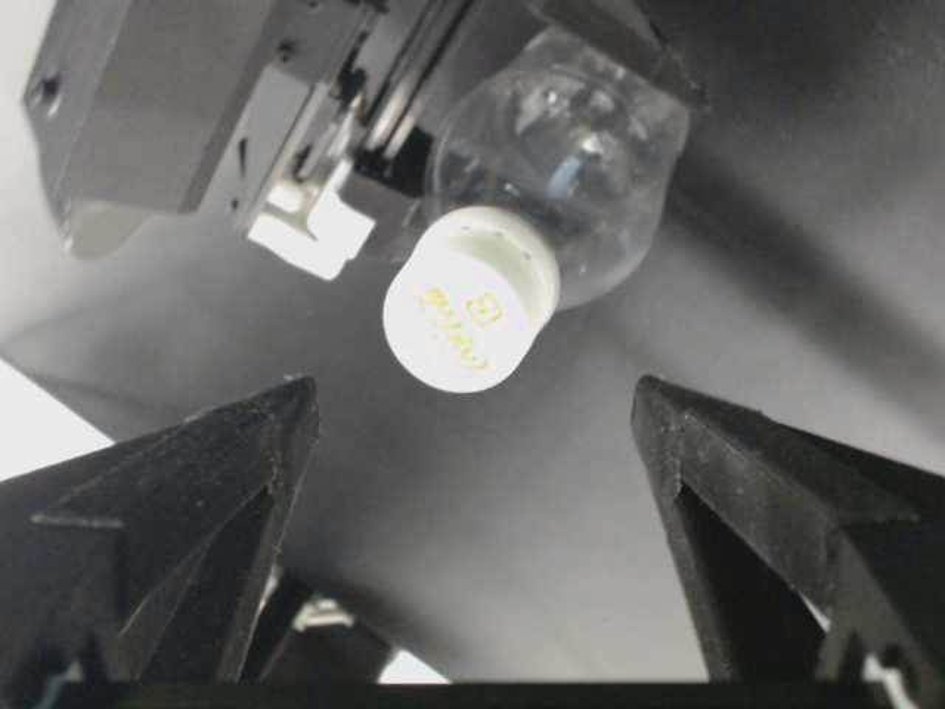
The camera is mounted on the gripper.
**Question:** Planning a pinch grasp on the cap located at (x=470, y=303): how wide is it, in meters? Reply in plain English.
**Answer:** The true width of the cap located at (x=470, y=303) is 0.031 meters.

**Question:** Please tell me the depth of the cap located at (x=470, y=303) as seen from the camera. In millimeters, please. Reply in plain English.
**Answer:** Along the camera's viewing axis, the cap located at (x=470, y=303) is 194 millimeters out.

